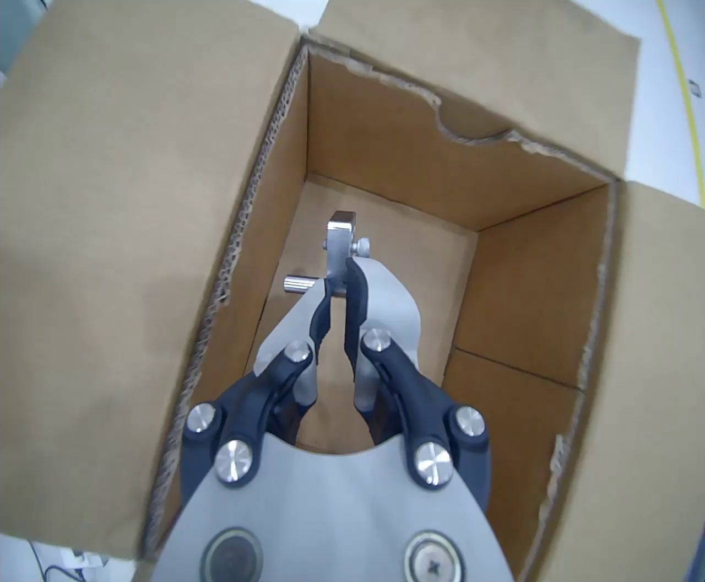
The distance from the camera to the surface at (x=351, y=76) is 0.157 m.
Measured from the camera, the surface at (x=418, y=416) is 0.066 m away.
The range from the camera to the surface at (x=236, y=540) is 0.046 m.
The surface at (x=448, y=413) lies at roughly 0.070 m from the camera.
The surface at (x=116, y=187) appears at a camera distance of 0.116 m.
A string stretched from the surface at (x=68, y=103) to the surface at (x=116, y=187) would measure 0.045 m.
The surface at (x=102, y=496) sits 0.114 m from the camera.
